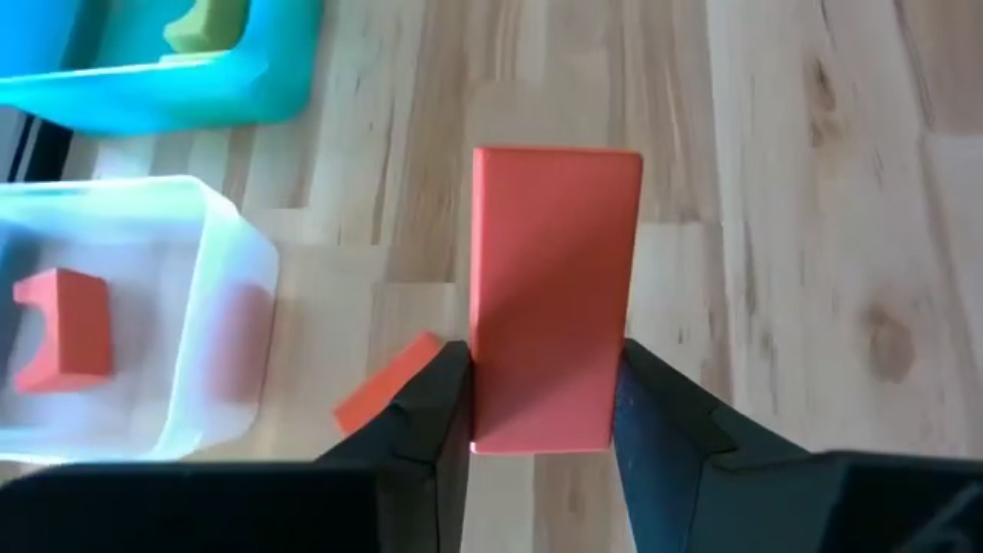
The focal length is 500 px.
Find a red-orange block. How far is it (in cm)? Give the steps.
Location: (555, 212)
Opposite edges: (550, 452), (558, 150)
Size in the image = sqrt((558 - 550)**2 + (452 - 150)**2) = 302 px
Physical size ~ 5.8 cm
Distance = focal length * physical size / size in the image = 500 * 5.8 / 302 = 9.6 cm
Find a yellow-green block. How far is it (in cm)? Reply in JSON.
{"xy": [206, 31], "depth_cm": 29.8}
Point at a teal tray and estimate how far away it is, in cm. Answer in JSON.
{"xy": [86, 77], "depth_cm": 25.8}
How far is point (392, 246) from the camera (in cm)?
26.8
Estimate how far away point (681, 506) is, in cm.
6.9
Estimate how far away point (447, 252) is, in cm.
26.1
